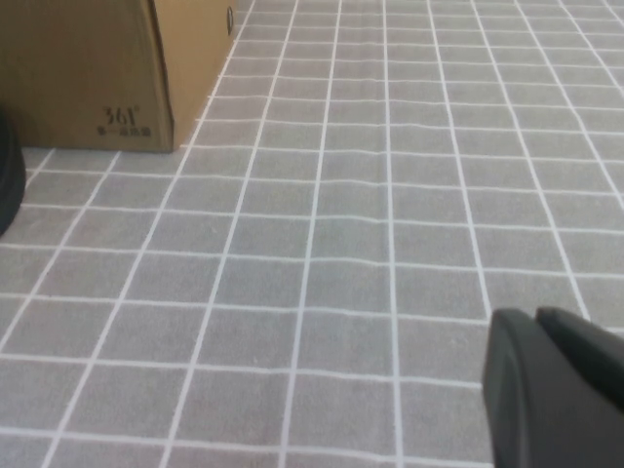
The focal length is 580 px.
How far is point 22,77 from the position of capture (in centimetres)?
39.2

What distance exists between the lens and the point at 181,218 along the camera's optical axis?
14.33 inches

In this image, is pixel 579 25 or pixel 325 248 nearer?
pixel 325 248

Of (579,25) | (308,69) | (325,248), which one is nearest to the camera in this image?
(325,248)

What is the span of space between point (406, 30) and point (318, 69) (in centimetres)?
12.7

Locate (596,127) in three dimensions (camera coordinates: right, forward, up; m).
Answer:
(0.220, 0.446, 0.086)

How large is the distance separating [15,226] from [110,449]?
176 millimetres

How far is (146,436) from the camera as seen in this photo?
250mm

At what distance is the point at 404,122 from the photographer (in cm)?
45.4

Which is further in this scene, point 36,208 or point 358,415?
point 36,208

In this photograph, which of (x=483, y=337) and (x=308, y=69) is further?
(x=308, y=69)

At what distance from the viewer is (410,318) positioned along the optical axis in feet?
0.983

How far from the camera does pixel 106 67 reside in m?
0.382

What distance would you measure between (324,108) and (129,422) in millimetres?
300

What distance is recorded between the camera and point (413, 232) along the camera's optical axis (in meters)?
0.352

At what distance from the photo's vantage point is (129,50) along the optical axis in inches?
14.67

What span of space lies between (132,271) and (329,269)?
110 mm

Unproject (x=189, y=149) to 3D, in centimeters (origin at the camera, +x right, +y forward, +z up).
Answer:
(-8.3, 42.7, 6.7)

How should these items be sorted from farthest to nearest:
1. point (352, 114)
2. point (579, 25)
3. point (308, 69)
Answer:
point (579, 25), point (308, 69), point (352, 114)

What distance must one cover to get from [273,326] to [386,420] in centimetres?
7.4

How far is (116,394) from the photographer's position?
26.7 cm

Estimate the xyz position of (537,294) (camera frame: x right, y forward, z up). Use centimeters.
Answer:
(12.4, 31.2, -2.8)

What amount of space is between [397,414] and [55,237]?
225 mm
